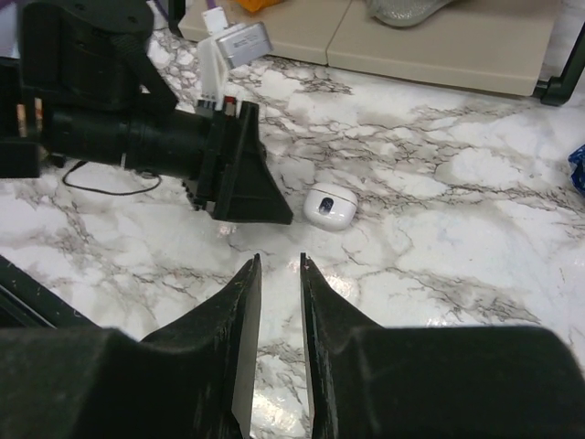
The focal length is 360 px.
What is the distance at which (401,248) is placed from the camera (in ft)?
1.17

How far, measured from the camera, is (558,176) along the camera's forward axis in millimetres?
347

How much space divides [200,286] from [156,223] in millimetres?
102

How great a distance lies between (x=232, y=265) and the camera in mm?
389

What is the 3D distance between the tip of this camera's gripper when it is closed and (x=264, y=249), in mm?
240

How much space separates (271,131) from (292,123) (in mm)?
27

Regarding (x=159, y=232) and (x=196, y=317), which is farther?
(x=159, y=232)

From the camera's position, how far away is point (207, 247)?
0.40 meters

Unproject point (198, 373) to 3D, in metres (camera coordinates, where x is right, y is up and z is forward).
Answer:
(-0.017, -0.026, 0.062)

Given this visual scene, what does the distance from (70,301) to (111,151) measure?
0.25m

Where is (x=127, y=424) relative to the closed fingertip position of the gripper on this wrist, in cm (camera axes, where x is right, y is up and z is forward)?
(-1.5, -0.5, -10.5)

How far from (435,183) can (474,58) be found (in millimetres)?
141

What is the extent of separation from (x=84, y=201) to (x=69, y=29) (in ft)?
1.05

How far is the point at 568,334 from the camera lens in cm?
29.9

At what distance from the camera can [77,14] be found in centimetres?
19.1

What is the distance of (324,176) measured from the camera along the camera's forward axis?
0.40 meters

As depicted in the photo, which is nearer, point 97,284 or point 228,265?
point 228,265

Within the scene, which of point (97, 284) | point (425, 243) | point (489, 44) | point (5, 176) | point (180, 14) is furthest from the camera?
point (180, 14)

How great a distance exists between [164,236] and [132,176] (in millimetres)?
104

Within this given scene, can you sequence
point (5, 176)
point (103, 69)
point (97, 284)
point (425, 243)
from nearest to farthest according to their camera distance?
point (103, 69)
point (5, 176)
point (425, 243)
point (97, 284)

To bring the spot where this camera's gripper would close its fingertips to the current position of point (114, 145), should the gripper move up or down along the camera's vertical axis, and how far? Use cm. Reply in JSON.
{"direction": "up", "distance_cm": 7.4}

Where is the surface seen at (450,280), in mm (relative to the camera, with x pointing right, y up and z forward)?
(146, -55, 335)

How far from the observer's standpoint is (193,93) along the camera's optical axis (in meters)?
0.49

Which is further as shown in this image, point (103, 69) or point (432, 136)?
point (432, 136)

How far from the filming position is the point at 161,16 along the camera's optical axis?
53.9 centimetres

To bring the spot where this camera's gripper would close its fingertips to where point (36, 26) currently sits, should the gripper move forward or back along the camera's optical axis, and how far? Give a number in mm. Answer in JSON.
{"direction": "forward", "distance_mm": 42}

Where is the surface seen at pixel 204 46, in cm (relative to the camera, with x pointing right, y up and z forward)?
(-6.7, 12.9, 26.3)
